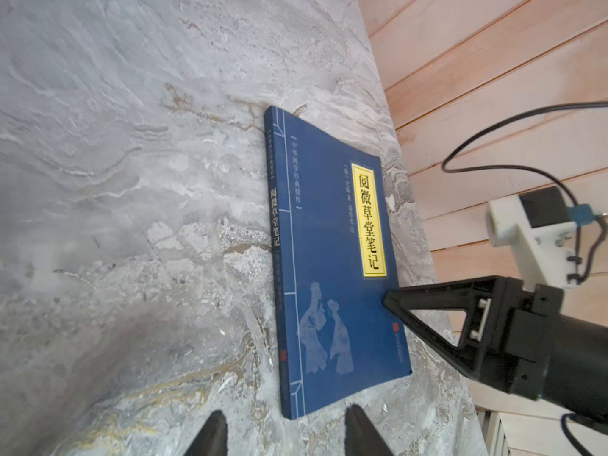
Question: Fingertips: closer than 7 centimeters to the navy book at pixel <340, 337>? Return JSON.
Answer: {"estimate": false}

